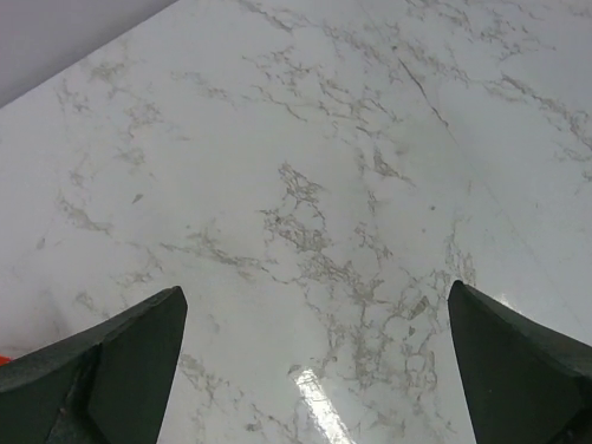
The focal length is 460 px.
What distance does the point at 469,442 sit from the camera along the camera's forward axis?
15.08 inches

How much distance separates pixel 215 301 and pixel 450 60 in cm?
32.5

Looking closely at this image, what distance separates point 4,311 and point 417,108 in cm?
45.7

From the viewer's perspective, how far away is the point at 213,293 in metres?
0.443

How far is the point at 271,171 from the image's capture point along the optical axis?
1.497ft

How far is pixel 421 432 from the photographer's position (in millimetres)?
391

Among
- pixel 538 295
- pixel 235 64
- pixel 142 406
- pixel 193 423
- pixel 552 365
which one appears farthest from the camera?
pixel 235 64

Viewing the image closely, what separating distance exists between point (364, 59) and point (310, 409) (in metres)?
0.338

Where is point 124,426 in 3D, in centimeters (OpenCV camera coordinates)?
(-3.8, 4.6, 10.4)

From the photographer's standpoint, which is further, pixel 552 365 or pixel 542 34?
pixel 542 34

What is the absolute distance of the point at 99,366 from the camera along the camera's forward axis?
0.093 m

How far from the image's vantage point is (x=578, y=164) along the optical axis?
0.411 metres

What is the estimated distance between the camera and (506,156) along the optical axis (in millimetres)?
423

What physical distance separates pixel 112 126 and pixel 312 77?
0.213 meters

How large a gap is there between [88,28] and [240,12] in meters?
0.157

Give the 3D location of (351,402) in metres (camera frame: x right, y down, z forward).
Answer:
(0.050, 0.161, 0.405)

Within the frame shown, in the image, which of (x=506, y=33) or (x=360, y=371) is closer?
(x=360, y=371)

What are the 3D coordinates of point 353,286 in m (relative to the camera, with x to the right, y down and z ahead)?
(0.053, 0.059, 0.423)

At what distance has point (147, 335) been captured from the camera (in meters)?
0.118

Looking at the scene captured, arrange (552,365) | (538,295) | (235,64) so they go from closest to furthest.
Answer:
(552,365), (538,295), (235,64)

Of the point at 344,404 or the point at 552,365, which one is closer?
the point at 552,365

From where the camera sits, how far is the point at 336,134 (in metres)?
0.453

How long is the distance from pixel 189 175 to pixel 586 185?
375 mm
